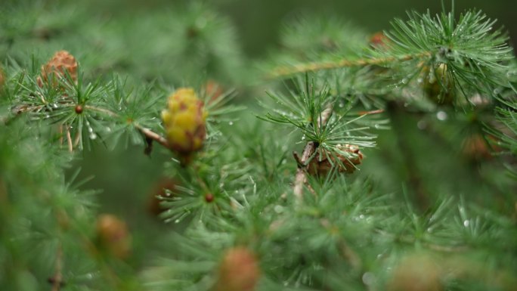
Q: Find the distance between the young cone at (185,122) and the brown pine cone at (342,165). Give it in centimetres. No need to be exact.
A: 6cm
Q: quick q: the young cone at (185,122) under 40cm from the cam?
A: Yes
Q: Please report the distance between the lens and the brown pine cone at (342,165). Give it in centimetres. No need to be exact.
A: 30cm
